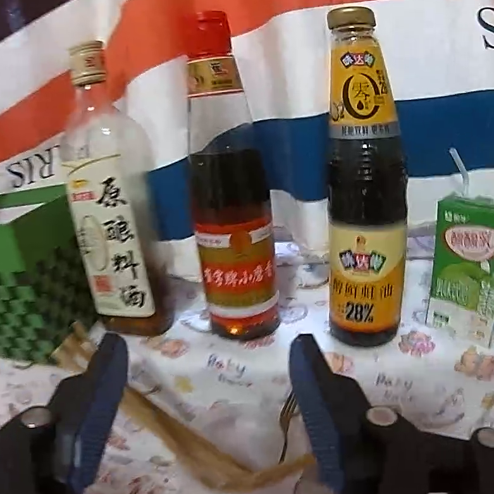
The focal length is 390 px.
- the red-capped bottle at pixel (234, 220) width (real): 6 cm
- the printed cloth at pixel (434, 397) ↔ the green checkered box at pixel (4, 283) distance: 36 cm
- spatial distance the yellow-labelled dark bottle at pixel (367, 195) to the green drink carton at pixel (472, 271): 11 cm
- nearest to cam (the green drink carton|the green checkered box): the green drink carton
